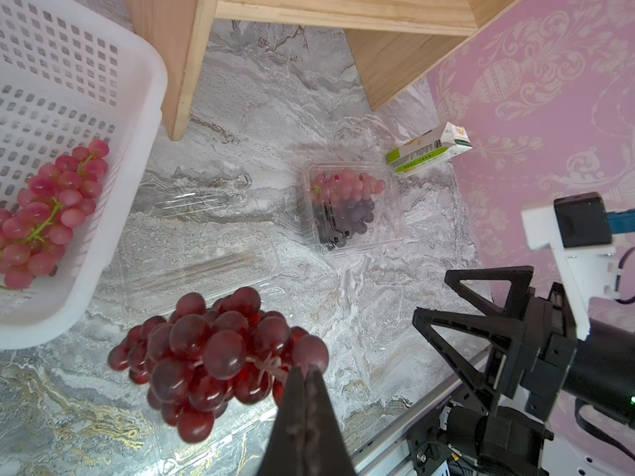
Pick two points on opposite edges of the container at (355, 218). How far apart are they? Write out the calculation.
True size ≈ 14.9 cm
Opposite edges: (345, 161), (360, 253)
Apparent size = √((360 - 345)² + (253 - 161)²) = 93 px
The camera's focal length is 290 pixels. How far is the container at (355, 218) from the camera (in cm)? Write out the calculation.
Depth = focal length · true size / apparent size = 290 · 14.9 / 93 = 46.5 cm
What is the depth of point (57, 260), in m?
0.275
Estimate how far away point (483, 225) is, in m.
0.710
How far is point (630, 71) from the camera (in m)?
0.477
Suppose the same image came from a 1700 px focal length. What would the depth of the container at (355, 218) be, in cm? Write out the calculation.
Depth = focal length · true size / apparent size = 1700 · 14.9 / 93 = 272.4 cm
